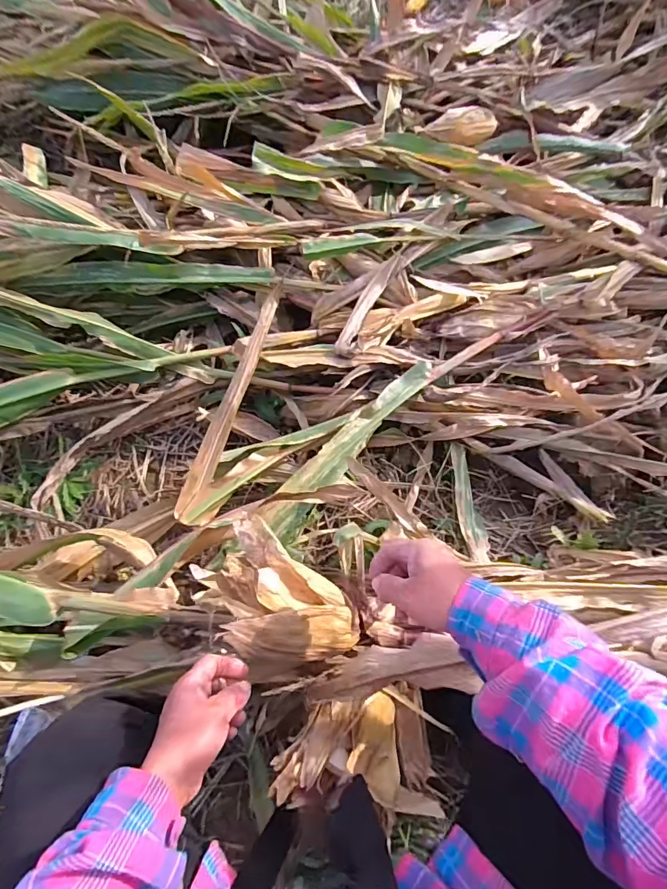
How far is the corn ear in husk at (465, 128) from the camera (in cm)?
103.9
